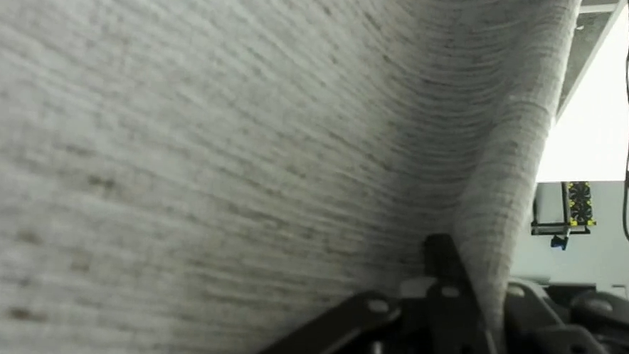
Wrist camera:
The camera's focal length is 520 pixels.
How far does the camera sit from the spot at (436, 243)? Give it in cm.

15.5

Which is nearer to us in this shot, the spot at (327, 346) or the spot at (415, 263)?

spot at (327, 346)

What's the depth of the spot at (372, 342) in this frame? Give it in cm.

11.4

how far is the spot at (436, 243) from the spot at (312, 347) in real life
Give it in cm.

6.5

